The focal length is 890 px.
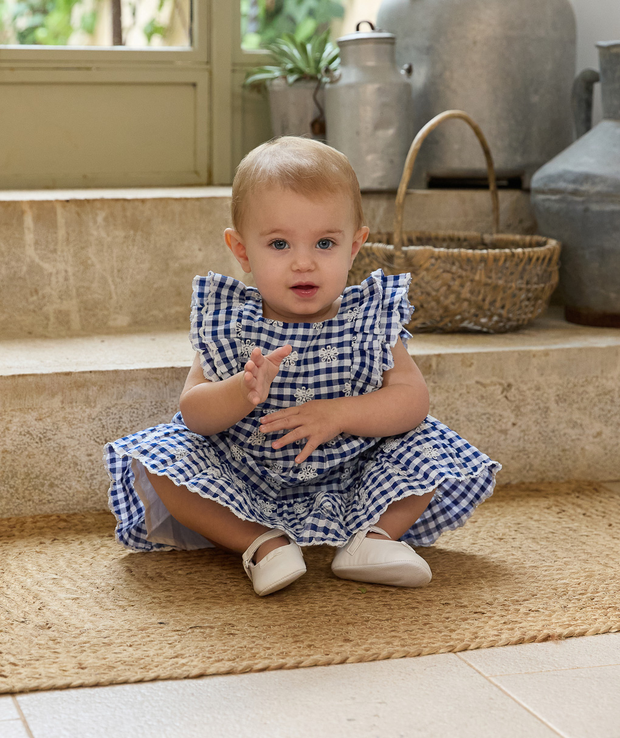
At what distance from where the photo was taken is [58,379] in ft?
4.55

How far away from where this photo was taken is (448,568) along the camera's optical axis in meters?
1.24

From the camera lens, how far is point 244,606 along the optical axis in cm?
110

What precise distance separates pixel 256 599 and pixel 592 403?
2.70 feet

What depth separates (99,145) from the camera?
2.27 m

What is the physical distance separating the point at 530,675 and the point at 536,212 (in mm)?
1250

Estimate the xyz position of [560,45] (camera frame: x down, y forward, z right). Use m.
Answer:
(-0.79, 2.16, 0.61)

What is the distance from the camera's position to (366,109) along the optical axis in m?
2.06

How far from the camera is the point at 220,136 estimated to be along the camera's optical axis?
7.77 ft

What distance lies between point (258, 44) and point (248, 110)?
0.75 ft

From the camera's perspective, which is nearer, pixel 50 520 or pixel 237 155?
pixel 50 520

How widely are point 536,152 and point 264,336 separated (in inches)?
48.2

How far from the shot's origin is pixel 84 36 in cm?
234

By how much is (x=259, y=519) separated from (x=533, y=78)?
1457 mm

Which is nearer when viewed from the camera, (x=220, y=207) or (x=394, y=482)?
(x=394, y=482)

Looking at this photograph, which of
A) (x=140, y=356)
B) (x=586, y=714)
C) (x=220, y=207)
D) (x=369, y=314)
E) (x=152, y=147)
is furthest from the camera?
(x=152, y=147)

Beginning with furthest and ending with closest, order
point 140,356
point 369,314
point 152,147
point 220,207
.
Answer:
1. point 152,147
2. point 220,207
3. point 140,356
4. point 369,314

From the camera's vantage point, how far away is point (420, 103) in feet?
7.35

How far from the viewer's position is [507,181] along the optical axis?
2.27m

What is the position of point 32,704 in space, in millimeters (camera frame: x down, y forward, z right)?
(333, 876, -275)

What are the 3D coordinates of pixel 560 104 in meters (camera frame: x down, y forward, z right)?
(-0.66, 2.20, 0.62)

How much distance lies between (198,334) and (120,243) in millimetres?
608
